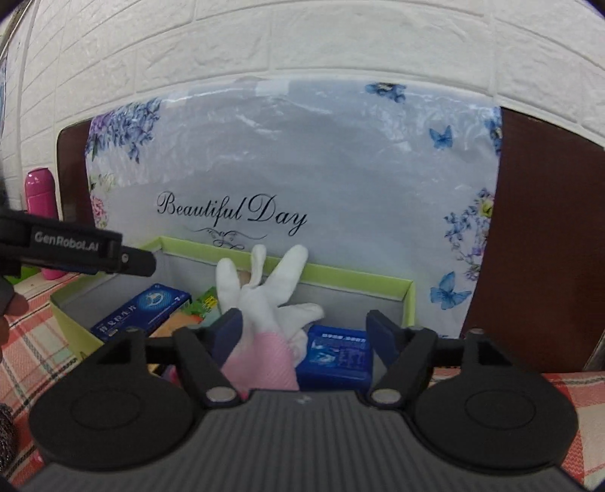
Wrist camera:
Input: What's the depth of the point at (x=160, y=280) in this frame?
Output: 30.0 centimetres
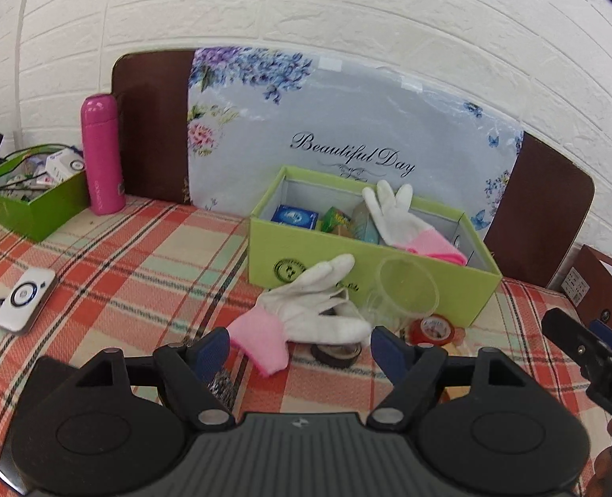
Input: What's the depth of the point at (x=166, y=358) in this frame?
Output: 8.4 centimetres
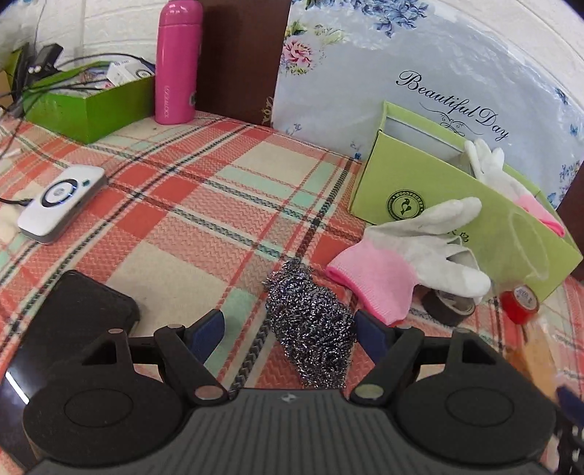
Input: What's the depth of the point at (x=79, y=157) in this frame?
Output: 24.3 centimetres
